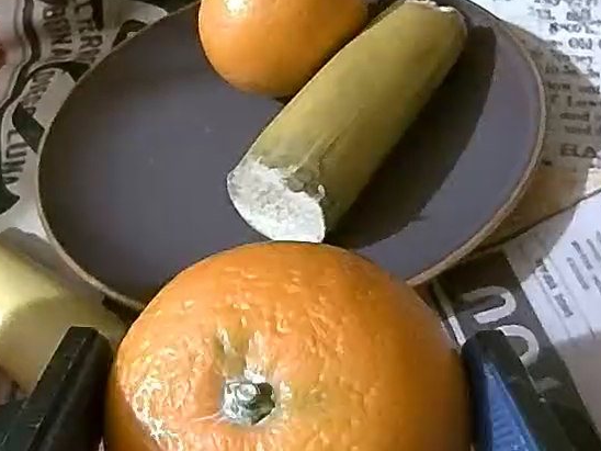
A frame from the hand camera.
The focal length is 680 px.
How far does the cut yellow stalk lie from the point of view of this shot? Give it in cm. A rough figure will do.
The range from the camera to the cut yellow stalk is 22 centimeters.
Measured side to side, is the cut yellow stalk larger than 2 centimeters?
Yep
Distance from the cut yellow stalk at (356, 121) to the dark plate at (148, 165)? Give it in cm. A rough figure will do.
The estimated distance from the cut yellow stalk to the dark plate is 9 centimeters.
